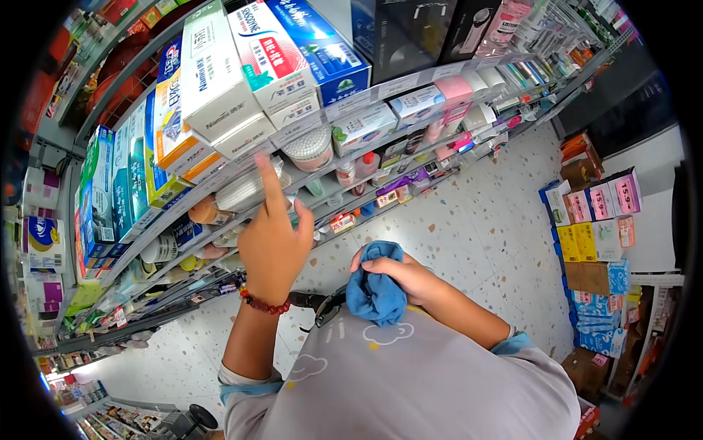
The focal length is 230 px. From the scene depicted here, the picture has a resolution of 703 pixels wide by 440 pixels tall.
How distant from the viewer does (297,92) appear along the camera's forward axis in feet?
0.541

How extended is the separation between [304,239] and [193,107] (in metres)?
0.212

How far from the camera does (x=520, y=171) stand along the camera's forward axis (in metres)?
1.359

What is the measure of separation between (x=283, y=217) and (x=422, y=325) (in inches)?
9.30

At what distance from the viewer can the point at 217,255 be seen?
1.621ft

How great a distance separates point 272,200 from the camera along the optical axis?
9.68 inches

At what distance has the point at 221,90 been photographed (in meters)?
0.127

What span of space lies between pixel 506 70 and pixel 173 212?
804 mm

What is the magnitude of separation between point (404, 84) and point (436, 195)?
129.7 centimetres

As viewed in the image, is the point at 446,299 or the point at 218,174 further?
the point at 446,299

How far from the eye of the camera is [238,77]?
0.127 metres

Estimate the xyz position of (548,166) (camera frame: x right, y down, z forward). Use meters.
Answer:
(1.782, -0.458, 1.366)

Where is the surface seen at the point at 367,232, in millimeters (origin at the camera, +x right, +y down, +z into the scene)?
(116, 90, 1394)

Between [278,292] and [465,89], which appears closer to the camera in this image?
[278,292]

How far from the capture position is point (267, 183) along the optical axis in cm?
23.8

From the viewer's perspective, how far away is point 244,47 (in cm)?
14.9

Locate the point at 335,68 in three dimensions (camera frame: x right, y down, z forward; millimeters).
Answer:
(-12, -137, 174)

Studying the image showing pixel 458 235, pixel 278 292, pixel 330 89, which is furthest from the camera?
pixel 458 235

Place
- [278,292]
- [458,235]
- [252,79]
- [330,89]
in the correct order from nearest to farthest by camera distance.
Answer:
[252,79] < [330,89] < [278,292] < [458,235]

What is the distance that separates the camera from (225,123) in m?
0.157

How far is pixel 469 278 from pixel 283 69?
60.95 inches

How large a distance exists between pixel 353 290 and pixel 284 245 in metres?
0.123
